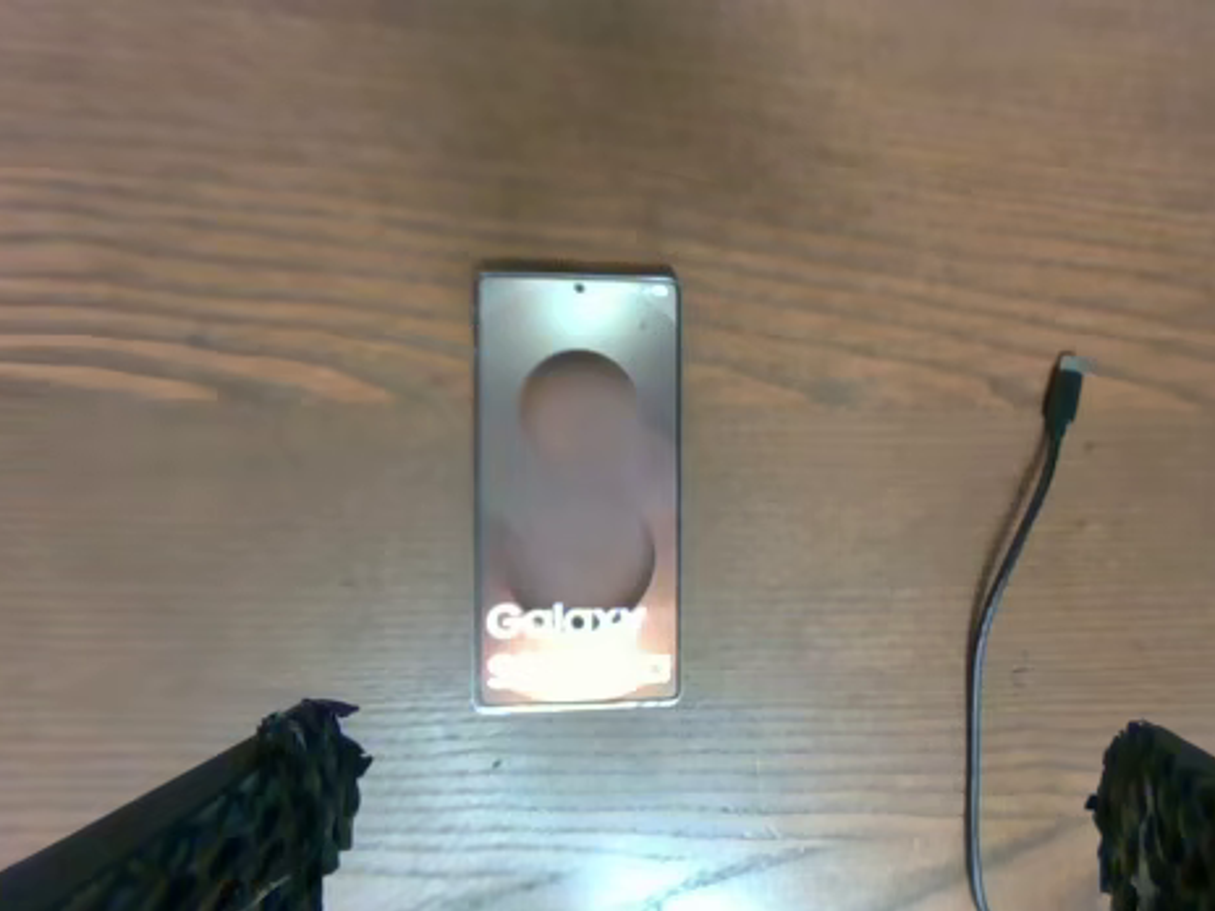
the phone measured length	163 millimetres
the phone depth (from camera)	319 millimetres
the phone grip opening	76 millimetres
